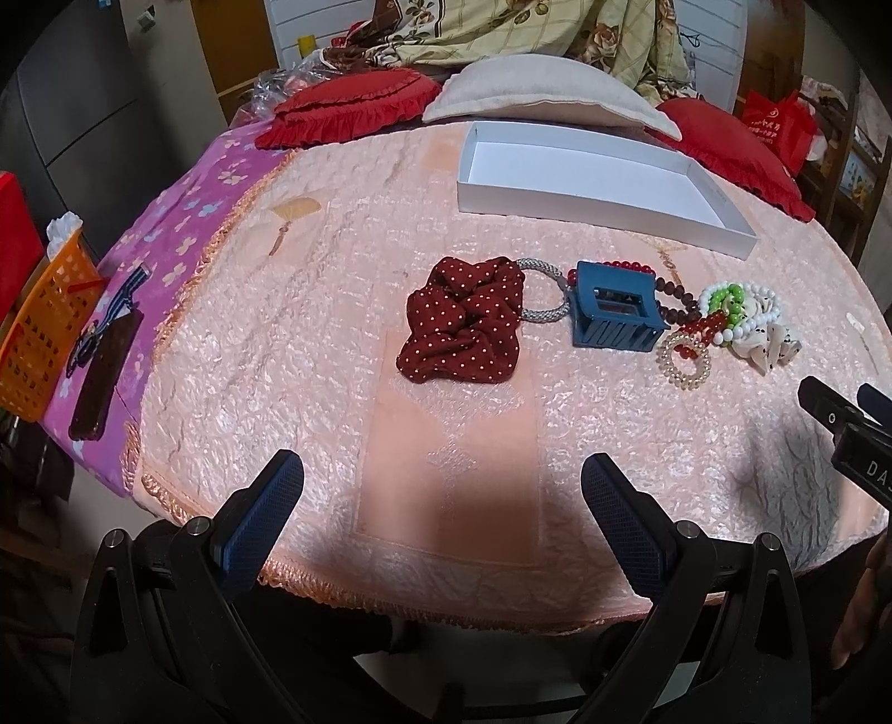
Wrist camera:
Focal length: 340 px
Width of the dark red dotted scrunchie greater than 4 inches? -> No
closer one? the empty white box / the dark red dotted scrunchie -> The dark red dotted scrunchie
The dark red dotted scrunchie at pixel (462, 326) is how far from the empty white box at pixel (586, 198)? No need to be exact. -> Approximately 7 inches
